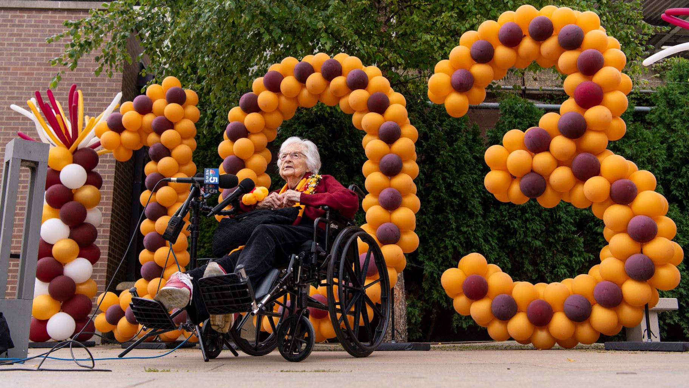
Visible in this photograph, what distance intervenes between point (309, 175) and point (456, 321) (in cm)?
286

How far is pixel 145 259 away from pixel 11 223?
1.93m

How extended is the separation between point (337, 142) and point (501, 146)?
7.50 feet

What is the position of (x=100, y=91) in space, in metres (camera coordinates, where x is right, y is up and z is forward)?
(-2.44, 1.03, 5.97)

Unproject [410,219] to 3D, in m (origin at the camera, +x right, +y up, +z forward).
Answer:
(0.44, -0.17, 3.98)

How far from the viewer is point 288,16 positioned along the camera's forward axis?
5031 millimetres

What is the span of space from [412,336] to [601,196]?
2.60 meters

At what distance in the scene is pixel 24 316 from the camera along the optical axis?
2637mm

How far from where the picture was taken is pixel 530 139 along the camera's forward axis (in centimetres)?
375

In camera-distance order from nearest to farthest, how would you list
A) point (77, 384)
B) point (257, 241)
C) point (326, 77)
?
point (77, 384) < point (257, 241) < point (326, 77)

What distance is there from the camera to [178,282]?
235 centimetres

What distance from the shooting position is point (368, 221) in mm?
4016

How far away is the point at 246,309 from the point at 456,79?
2244 millimetres

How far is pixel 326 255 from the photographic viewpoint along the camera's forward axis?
9.38ft

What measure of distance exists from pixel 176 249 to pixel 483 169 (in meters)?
3.16

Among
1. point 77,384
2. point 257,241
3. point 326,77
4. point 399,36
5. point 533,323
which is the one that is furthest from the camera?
point 399,36

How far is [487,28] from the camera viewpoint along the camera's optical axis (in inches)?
154

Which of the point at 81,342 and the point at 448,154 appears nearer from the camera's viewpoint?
the point at 81,342

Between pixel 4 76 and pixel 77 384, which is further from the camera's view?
pixel 4 76

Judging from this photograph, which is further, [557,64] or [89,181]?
[89,181]

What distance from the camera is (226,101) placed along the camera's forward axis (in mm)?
5652

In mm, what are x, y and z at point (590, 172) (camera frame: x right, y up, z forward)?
(1493, 130, 3629)

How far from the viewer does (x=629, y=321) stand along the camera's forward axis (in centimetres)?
350
